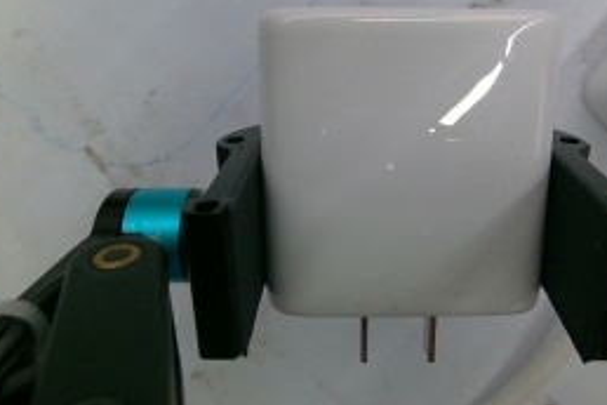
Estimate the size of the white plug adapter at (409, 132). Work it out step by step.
Real size: about 5.3 cm
Opposite edges: (409, 10), (409, 314)
Size in pixels = 314 - 10 = 304 px
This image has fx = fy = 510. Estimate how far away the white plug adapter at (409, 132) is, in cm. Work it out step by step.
Distance from the camera = focal length * real size / size in pixels = 510 * 5.3 / 304 = 8.9 cm
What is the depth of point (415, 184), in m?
0.086
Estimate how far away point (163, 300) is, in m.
0.063
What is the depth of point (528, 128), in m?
0.086
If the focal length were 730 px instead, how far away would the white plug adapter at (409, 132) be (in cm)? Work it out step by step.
Distance from the camera = focal length * real size / size in pixels = 730 * 5.3 / 304 = 12.7 cm
